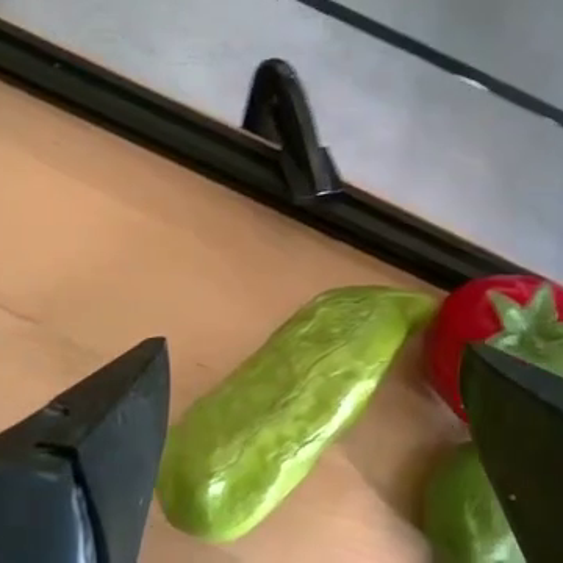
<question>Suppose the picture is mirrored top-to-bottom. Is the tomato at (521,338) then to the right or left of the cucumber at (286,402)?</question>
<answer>right</answer>
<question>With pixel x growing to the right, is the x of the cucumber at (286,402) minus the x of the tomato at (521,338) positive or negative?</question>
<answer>negative</answer>
